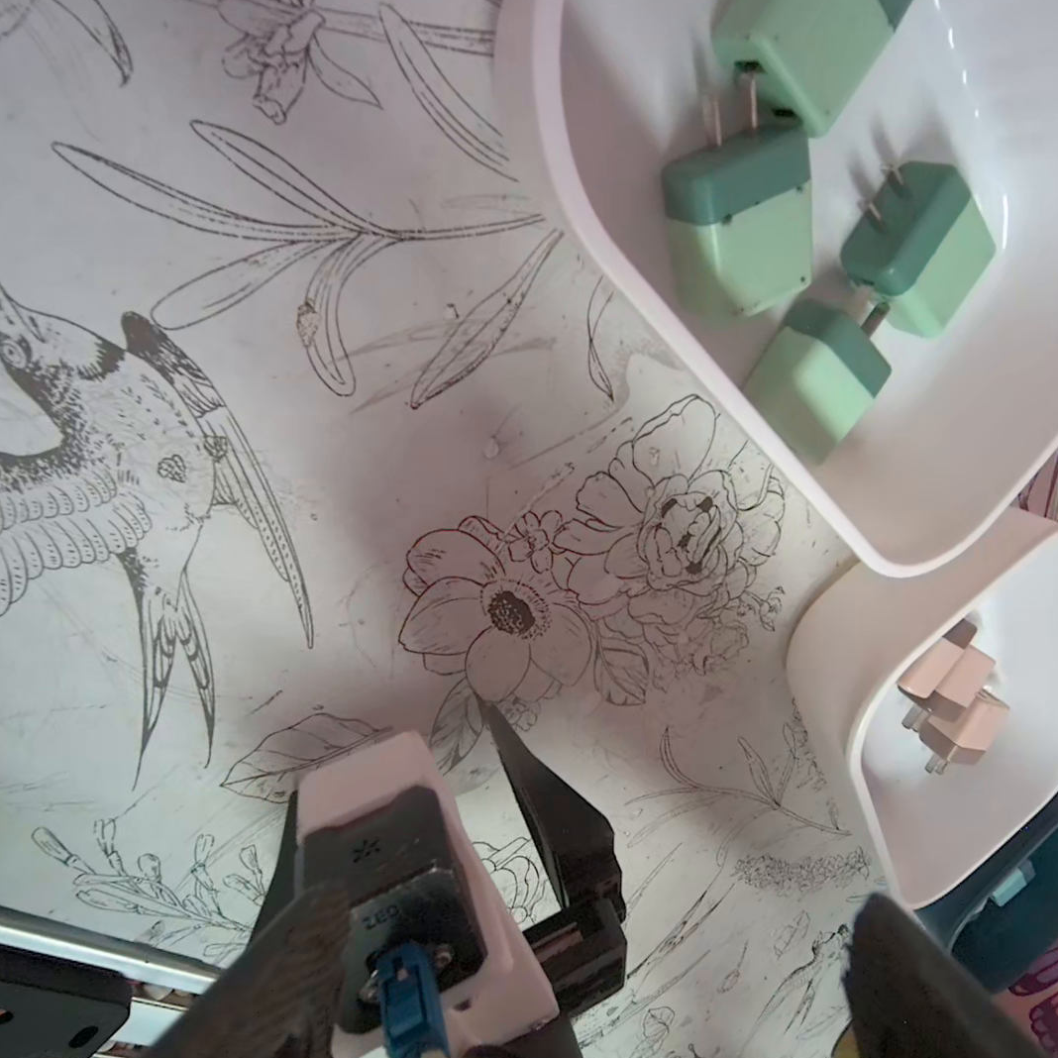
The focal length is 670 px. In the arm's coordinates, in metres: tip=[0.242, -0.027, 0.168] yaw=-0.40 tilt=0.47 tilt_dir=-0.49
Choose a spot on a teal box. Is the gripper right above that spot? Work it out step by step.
Teal box: at (821, 373)
Spot straight below the gripper: (380, 491)
Gap right in the picture ≈ 0.154 m
Gap up in the picture ≈ 0.025 m
Picture right, in the arm's axes = (cos(yaw), sin(yaw)) = (cos(-0.40), sin(-0.40)) = (0.921, -0.389)
Picture up, in the arm's axes = (-sin(yaw), cos(yaw)) = (0.389, 0.921)
Move = gap right × picture right + gap up × picture up = 0.154 × (0.921, -0.389) + 0.025 × (0.389, 0.921) = (0.152, -0.037) m
Goal = tip + move = (0.242, -0.027) + (0.152, -0.037) = (0.394, -0.064) m
Distance to move = √(0.152² + (-0.037)²) = 0.156 m
Lined up (within 0.02 m)? 0.156 ≥ 0.02, so no
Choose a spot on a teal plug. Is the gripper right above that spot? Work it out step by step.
Teal plug: at (920, 246)
Spot straight below the gripper: (380, 491)
Gap right in the picture ≈ 0.192 m
Gap up in the picture ≈ 0.064 m
Picture right, in the arm's axes = (cos(yaw), sin(yaw)) = (cos(-0.40), sin(-0.40)) = (0.921, -0.389)
Picture up, in the arm's axes = (-sin(yaw), cos(yaw)) = (0.389, 0.921)
Move = gap right × picture right + gap up × picture up = 0.192 × (0.921, -0.389) + 0.064 × (0.389, 0.921) = (0.202, -0.016) m
Goal = tip + move = (0.242, -0.027) + (0.202, -0.016) = (0.444, -0.043) m
Distance to move = √(0.202² + (-0.016)²) = 0.203 m
Lined up (within 0.02 m)? 0.203 ≥ 0.02, so no
